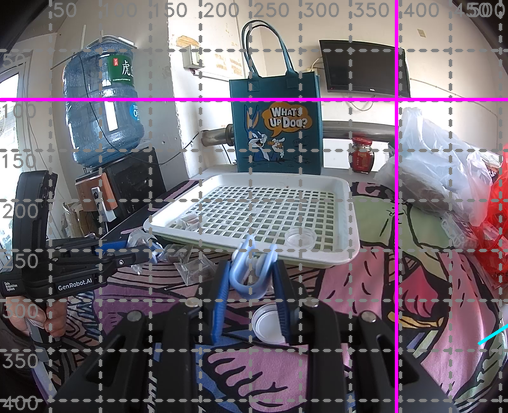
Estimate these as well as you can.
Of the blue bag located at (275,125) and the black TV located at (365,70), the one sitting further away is the black TV.
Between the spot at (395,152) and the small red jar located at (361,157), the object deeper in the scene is the small red jar located at (361,157).
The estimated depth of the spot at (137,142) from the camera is 513 mm.
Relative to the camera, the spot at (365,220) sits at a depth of 286 mm.
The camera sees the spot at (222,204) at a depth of 369 mm.
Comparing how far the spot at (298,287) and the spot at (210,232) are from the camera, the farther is the spot at (210,232).
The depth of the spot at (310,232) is 252 mm.
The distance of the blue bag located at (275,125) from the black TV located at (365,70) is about 1269 mm.
